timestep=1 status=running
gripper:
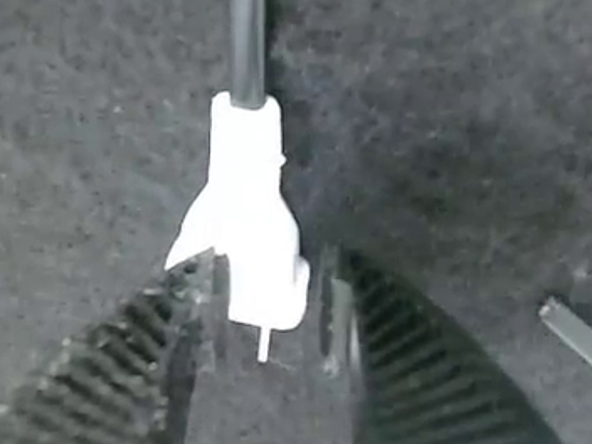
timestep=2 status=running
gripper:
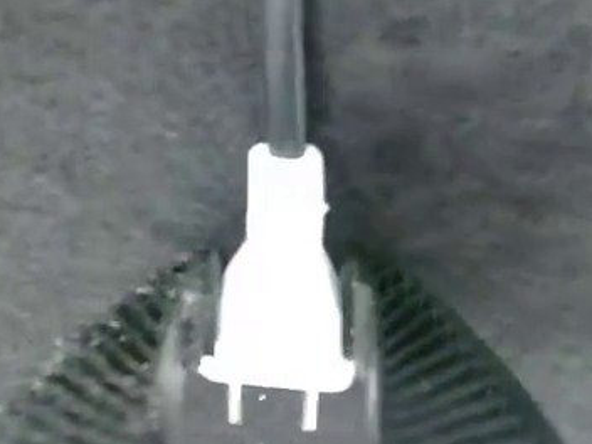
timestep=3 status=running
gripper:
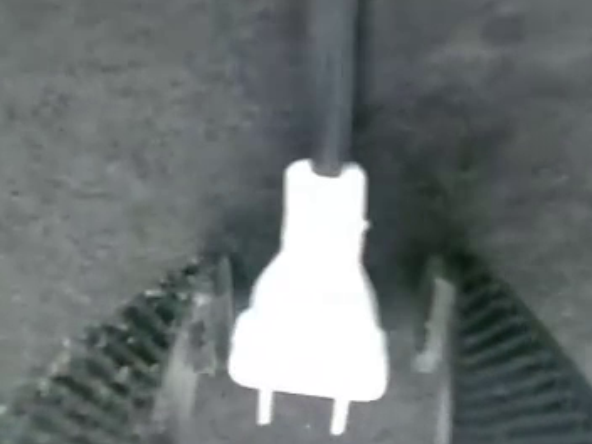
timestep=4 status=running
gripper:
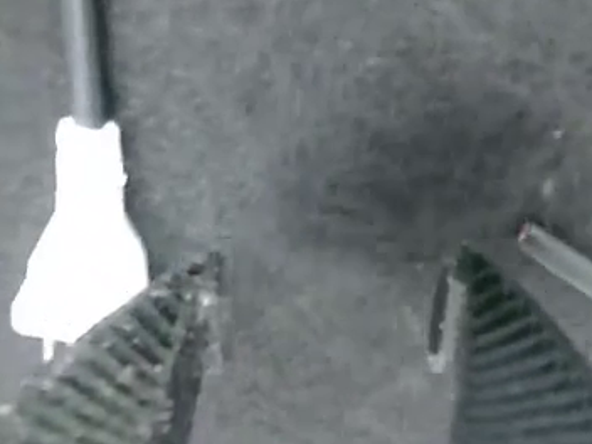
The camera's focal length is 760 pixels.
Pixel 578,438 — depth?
roughly 3.5 in
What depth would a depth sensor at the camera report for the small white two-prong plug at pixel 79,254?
roughly 5.1 in
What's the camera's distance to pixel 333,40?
roughly 4.1 in
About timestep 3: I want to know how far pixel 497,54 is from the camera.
roughly 3.4 in
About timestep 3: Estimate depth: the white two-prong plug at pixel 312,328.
roughly 4.4 in
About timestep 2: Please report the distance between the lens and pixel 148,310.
roughly 4.2 in
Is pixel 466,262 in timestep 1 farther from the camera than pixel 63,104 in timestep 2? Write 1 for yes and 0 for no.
1
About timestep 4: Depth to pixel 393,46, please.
roughly 4.1 in
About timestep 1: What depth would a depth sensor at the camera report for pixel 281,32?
roughly 3.9 in
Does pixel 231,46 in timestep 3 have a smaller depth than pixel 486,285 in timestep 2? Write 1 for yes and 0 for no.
1
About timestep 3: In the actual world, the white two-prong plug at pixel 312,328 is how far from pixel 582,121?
roughly 1.8 in
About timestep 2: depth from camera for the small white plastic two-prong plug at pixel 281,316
roughly 4.3 in
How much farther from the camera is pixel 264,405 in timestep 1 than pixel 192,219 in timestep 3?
1.7 in
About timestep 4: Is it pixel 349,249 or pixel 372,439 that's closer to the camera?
pixel 349,249
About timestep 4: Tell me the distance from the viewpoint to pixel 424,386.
roughly 5.8 in
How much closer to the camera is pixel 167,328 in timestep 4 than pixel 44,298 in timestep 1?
1.3 in
